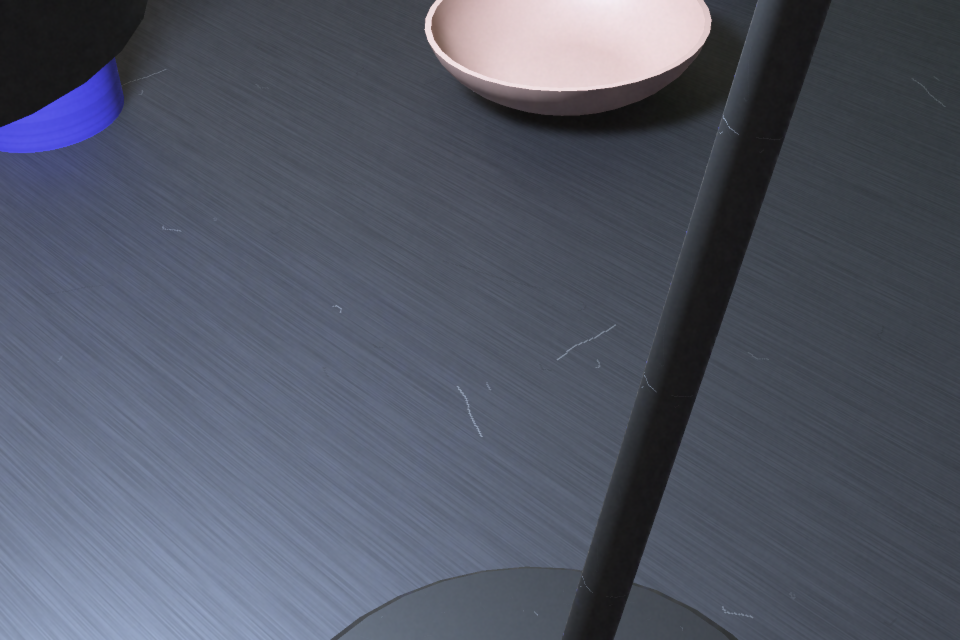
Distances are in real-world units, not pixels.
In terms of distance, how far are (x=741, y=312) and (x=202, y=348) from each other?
0.688 feet

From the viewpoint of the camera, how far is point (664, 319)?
0.928 feet

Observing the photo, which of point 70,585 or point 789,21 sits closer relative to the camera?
point 789,21

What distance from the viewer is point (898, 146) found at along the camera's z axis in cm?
64.0

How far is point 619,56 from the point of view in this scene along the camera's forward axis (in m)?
0.707

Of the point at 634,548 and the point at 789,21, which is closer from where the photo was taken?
the point at 789,21

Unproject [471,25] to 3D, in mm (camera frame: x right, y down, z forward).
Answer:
(-4, -148, 714)

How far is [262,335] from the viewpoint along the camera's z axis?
0.554m

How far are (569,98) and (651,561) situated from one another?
24.8cm

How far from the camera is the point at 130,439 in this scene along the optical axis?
1.678 feet

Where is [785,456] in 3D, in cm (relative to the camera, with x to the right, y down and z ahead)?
(10.6, 4.7, 49.1)

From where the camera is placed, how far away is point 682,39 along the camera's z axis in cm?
69.1

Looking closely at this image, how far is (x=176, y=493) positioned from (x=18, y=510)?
54 mm

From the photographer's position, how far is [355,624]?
16.57 inches

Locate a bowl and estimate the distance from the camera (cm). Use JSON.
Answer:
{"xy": [567, 49], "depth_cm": 71.5}

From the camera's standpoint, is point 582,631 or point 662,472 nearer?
point 662,472

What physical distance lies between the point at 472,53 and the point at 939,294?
0.265 m

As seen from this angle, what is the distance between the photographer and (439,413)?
0.515m
